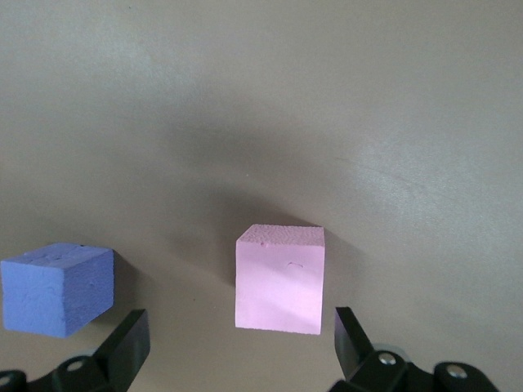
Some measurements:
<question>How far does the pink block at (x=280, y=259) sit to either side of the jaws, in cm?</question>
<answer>right: 2.3 cm</answer>
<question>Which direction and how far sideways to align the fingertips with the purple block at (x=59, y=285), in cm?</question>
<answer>left: 14.7 cm</answer>
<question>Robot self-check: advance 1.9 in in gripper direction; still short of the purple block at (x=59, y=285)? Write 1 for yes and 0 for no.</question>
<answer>1</answer>
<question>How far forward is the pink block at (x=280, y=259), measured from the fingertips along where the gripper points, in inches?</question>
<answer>2.0 in</answer>
